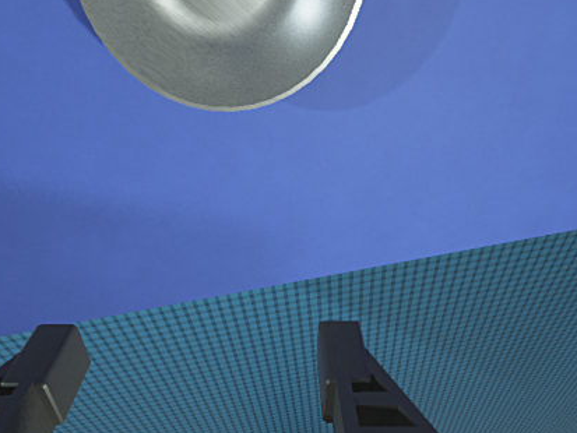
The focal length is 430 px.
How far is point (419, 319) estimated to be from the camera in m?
2.09

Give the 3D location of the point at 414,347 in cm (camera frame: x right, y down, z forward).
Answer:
(65.9, 68.7, 225.6)

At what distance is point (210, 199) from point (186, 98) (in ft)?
0.38

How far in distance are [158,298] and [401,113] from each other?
29.2 centimetres

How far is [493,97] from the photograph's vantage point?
347mm

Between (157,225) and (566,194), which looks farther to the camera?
(566,194)

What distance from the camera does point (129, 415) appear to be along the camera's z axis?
7.347ft

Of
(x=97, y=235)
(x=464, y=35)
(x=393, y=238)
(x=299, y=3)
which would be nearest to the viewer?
(x=299, y=3)

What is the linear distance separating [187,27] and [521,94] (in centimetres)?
26.2

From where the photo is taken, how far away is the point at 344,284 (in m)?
1.81

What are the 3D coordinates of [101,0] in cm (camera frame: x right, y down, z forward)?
(-10.1, -11.6, 23.0)

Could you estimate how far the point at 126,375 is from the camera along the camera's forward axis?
1986 millimetres

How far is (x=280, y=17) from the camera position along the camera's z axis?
0.27 m

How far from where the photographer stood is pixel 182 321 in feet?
5.89

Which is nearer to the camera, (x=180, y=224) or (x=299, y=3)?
(x=299, y=3)

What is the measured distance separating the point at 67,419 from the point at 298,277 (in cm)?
229.3

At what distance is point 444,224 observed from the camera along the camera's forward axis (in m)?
0.43
